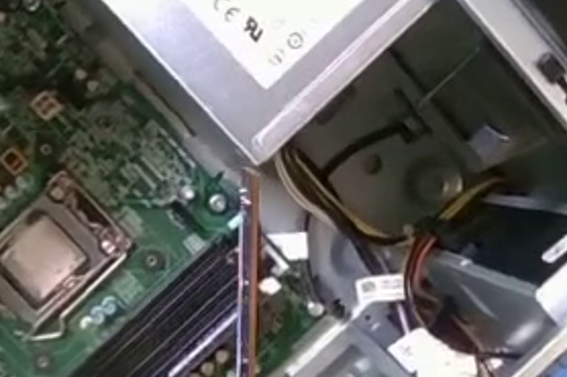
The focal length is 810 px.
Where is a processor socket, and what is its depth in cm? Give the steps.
Pixel: (64, 243)
Edge pixels: (3, 304), (101, 206)
Size in pixels = sqrt((101 - 3)^2 + (304 - 206)^2) = 139 px
Actual size: about 6.9 cm
Distance = focal length * actual size / size in pixels = 810 * 6.9 / 139 = 40.2 cm
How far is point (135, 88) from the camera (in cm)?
39.5
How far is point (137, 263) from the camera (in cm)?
40.2
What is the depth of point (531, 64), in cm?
24.5
